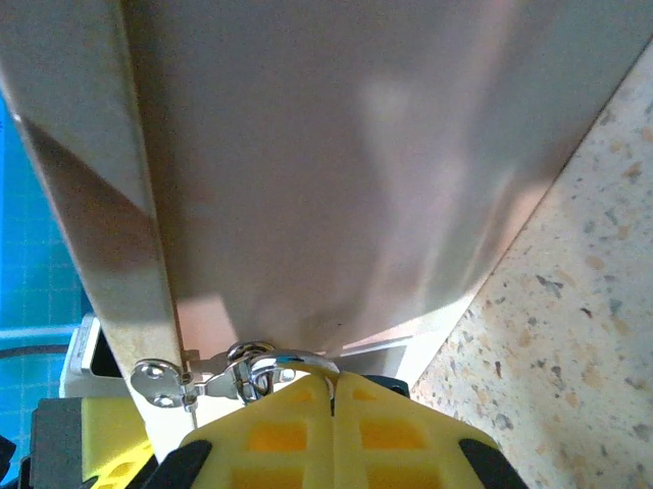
* **the small metal hasp near 158,375 distance from viewpoint:** 9.2cm
* **the point at 86,238 distance from viewpoint:** 6.2cm
* **the point at 585,177 distance from viewpoint:** 6.7cm
* **the point at 487,423 distance from viewpoint:** 9.6cm
* **the point at 108,423 distance from viewpoint:** 17.3cm
* **the point at 385,427 distance from viewpoint:** 7.2cm
